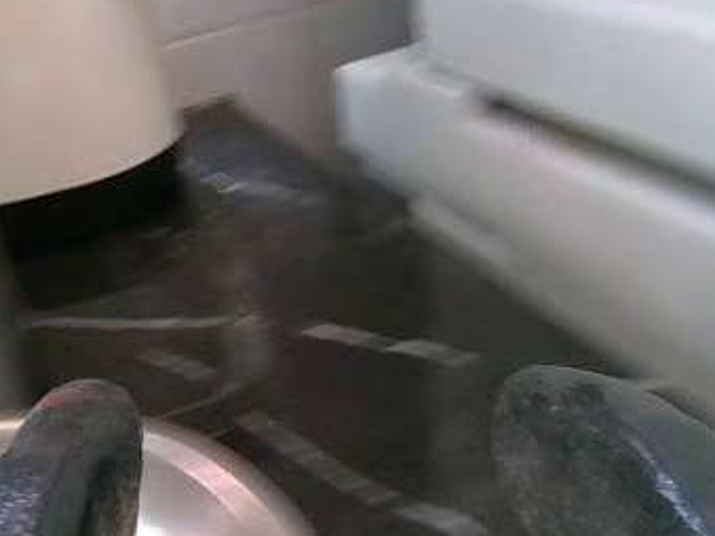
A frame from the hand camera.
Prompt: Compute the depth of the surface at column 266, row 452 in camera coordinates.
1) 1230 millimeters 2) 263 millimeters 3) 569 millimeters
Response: 2)

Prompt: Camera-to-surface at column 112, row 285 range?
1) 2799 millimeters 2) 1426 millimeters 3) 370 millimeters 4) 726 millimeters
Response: 3)

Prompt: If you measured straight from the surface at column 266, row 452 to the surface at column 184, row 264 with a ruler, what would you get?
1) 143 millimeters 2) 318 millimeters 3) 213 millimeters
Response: 1)

